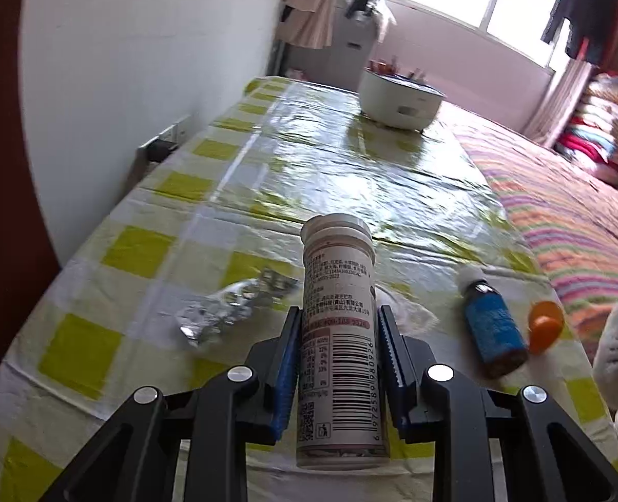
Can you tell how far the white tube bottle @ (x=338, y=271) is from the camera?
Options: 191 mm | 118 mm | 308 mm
118 mm

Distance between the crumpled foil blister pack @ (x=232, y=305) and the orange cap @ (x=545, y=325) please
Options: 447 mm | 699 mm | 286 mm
286 mm

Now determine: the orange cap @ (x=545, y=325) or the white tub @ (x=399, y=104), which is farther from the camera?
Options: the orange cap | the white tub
the white tub

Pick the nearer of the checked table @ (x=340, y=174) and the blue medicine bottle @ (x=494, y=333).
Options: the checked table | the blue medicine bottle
the blue medicine bottle

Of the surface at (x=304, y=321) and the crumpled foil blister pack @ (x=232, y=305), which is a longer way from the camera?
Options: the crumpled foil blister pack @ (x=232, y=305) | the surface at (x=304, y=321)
the crumpled foil blister pack @ (x=232, y=305)

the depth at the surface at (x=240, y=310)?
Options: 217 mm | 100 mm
217 mm

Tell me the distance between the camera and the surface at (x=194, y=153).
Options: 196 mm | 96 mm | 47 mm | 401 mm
401 mm

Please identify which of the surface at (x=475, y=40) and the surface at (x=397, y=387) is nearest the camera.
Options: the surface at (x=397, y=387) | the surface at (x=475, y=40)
the surface at (x=397, y=387)

